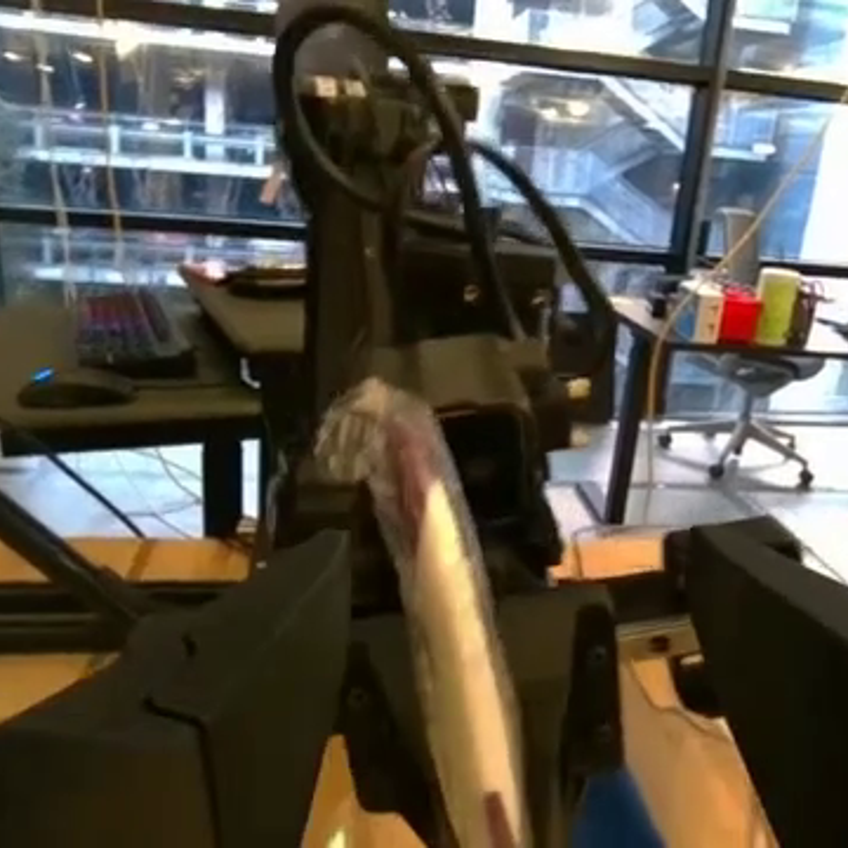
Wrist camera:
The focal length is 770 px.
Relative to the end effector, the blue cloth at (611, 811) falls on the right.
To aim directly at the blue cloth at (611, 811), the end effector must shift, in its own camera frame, down.
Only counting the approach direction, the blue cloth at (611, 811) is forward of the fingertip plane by 25.1 cm.
